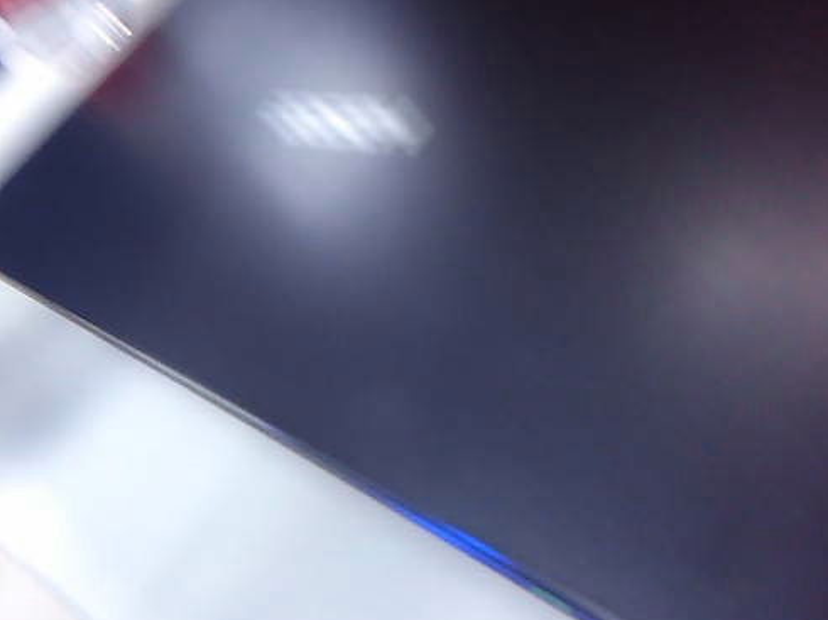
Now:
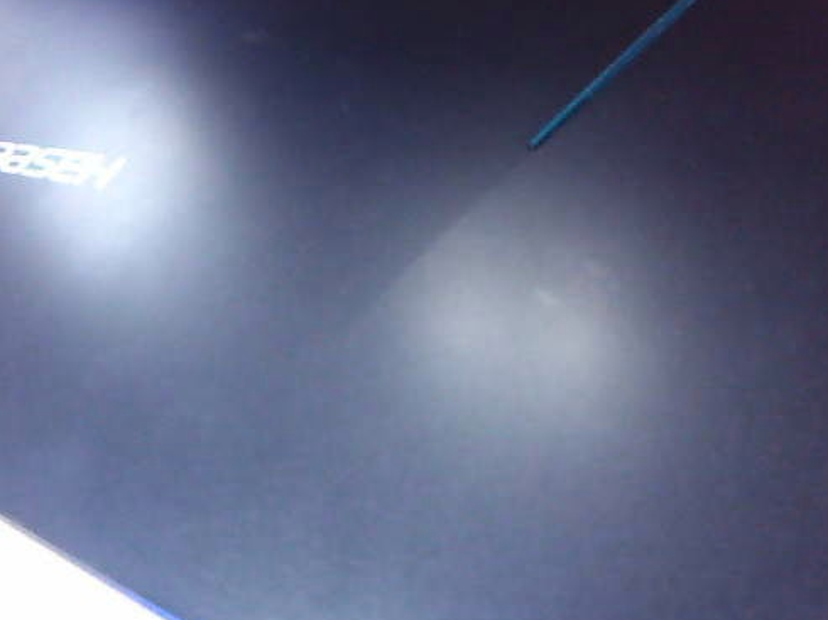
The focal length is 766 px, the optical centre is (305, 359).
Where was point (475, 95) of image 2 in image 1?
out of view
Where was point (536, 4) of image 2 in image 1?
out of view
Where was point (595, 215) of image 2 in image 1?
out of view
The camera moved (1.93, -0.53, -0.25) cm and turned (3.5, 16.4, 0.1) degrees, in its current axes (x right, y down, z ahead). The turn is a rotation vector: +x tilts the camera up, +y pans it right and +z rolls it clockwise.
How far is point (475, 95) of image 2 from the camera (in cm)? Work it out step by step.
Same point in image 1: out of view, so can't triangulate
Depth by eye ≈ 14.8 cm
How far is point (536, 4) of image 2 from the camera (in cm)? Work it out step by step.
Same point in image 1: out of view, so can't triangulate
Depth by eye ≈ 16.2 cm
